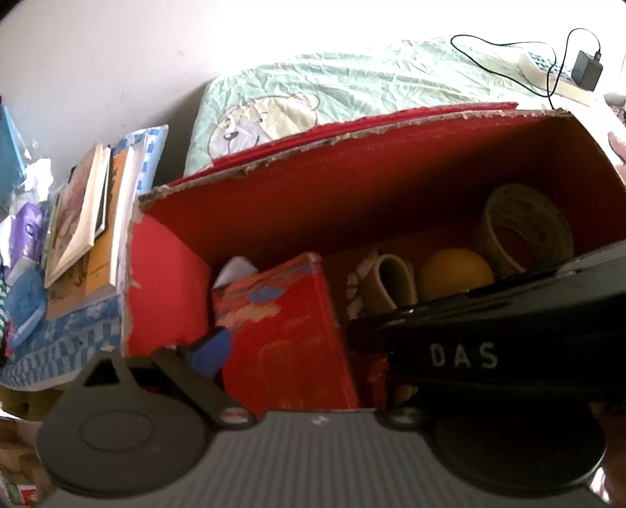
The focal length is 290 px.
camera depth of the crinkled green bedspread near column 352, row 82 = 34.9 centimetres
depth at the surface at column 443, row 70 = 34.6 centimetres
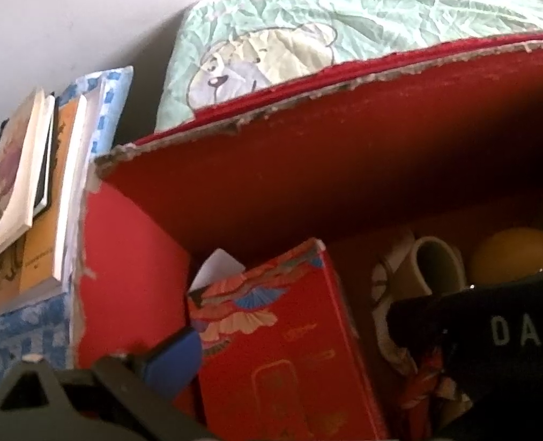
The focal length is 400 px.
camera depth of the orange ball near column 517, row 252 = 15.6 centimetres
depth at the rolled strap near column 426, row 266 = 18.0 centimetres
